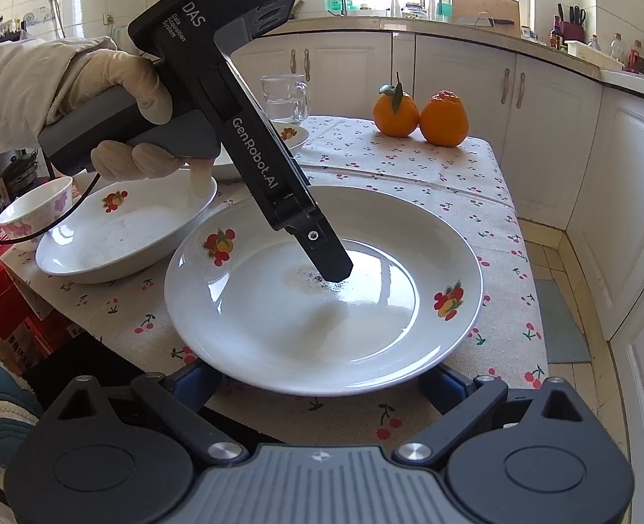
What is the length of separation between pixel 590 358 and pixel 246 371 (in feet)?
3.575

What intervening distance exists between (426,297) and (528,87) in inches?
46.62

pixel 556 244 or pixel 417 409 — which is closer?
pixel 417 409

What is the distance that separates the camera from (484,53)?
872 millimetres

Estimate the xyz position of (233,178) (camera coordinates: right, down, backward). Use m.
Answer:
(-0.100, -0.095, -0.346)

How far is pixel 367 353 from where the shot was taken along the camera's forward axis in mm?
157

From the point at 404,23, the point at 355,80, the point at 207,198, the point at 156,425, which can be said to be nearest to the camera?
the point at 156,425

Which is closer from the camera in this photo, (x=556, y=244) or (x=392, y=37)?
(x=392, y=37)

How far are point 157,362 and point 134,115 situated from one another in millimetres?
140

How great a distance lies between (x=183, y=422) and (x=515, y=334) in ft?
0.602

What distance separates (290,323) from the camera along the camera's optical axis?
0.175 meters

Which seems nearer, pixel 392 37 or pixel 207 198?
pixel 207 198

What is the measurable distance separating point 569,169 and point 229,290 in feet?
4.465

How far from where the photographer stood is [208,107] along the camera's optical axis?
124 mm

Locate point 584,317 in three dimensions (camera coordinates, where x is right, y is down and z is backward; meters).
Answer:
(0.904, 0.171, -0.821)

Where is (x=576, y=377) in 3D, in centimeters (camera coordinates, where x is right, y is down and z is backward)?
(74.9, 32.2, -67.7)

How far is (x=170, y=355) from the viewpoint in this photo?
15.8 centimetres

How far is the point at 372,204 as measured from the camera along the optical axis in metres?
0.240

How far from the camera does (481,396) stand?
0.073 m

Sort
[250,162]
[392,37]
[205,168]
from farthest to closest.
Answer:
[392,37]
[205,168]
[250,162]

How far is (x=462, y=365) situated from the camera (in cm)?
15.3

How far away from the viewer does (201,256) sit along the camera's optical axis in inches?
7.72

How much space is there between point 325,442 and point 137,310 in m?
0.149
